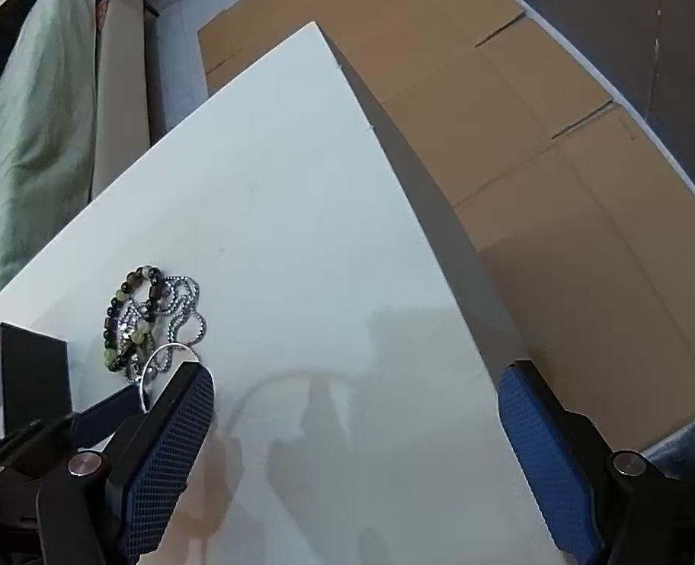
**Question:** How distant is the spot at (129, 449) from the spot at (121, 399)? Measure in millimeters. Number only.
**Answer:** 180

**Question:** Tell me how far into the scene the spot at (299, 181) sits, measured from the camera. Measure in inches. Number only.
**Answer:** 9.6

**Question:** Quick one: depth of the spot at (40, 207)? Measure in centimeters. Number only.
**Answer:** 56.3

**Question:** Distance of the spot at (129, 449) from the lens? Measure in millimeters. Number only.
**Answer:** 83

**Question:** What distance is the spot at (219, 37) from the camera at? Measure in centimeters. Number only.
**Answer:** 114.4

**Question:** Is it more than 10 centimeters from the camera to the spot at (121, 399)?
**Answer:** yep

